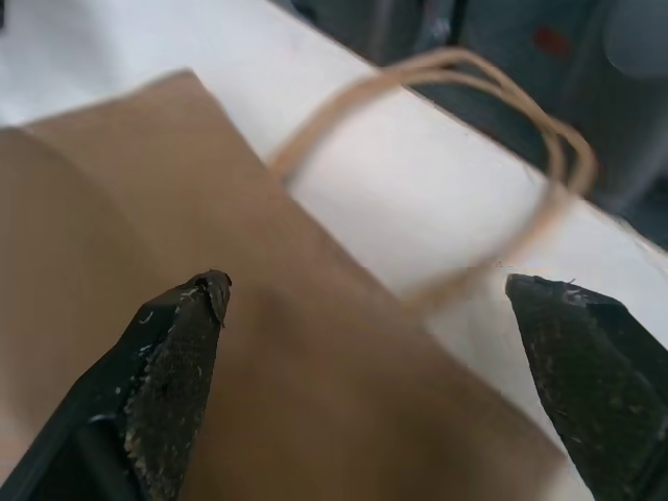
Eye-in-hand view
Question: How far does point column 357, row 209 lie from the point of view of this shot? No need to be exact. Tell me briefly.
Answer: About 154 mm from the camera.

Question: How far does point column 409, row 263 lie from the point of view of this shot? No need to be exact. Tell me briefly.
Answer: About 144 mm from the camera.

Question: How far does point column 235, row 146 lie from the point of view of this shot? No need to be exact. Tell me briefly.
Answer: About 167 mm from the camera.

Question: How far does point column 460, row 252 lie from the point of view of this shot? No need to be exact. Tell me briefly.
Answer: About 142 mm from the camera.

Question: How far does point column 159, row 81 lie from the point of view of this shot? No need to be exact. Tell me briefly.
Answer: About 177 mm from the camera.

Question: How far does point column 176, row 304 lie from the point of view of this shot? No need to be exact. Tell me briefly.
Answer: About 76 mm from the camera.

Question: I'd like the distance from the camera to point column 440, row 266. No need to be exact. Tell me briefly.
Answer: About 142 mm.

